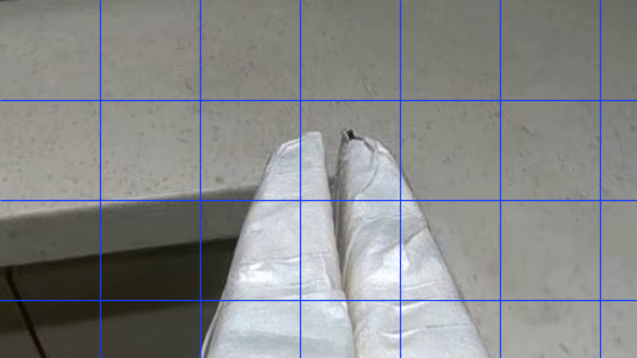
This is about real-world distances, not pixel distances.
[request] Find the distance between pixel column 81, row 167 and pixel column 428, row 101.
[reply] 0.20 m.
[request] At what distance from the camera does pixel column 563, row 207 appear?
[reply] 0.36 m.
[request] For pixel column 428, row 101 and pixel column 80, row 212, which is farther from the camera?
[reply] Pixel column 428, row 101.
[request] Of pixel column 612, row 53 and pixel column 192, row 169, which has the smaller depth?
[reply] Pixel column 192, row 169.
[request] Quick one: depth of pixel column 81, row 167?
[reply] 0.36 m.
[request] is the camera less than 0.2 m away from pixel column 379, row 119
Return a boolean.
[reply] False
